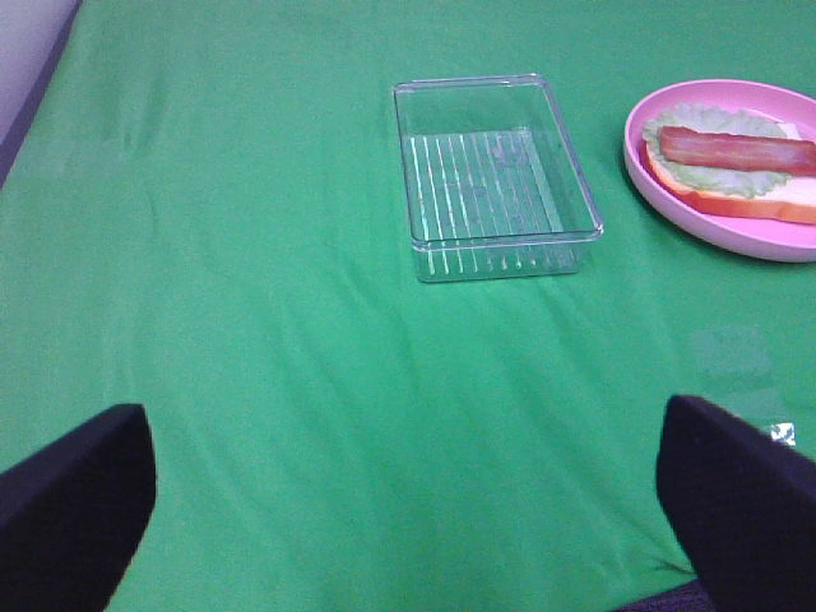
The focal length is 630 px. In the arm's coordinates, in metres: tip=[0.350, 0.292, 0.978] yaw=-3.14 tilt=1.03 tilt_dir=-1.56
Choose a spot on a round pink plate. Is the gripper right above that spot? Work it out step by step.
Round pink plate: at (766, 239)
Going straight down, the gripper lands: below the image
Error right in the image ≈ 0.259 m
Error up in the image ≈ 0.251 m
Image right, in the arm's axes = (cos(yaw), sin(yaw)) = (cos(-3.14), sin(-3.14)) = (-1.000, -0.002)
Image up, in the arm's axes = (-sin(yaw), cos(yaw)) = (0.002, -1.000)
Move = error right · image right + error up · image up = 0.259 · (-1.000, -0.002) + 0.251 · (0.002, -1.000) = (-0.258, -0.252) m
New position = tip + move = (0.350, 0.292) + (-0.258, -0.252) = (0.092, 0.040) m
Length of the move = √((-0.258)² + (-0.252)²) = 0.361 m
Lined up (within 0.02 m)? 0.361 ≥ 0.02, so no
